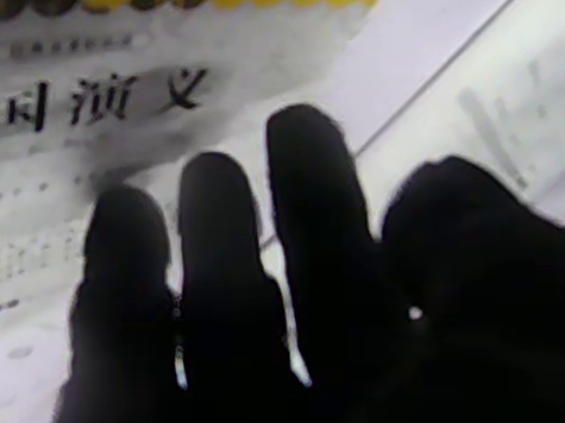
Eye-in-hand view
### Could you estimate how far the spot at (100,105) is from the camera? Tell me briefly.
Somewhere near 14.1cm.

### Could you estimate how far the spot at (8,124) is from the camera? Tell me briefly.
Somewhere near 12.7cm.

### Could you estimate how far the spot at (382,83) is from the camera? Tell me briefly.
Somewhere near 21.6cm.

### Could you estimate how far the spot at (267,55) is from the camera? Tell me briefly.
Somewhere near 16.8cm.

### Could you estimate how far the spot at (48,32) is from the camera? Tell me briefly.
Somewhere near 12.0cm.

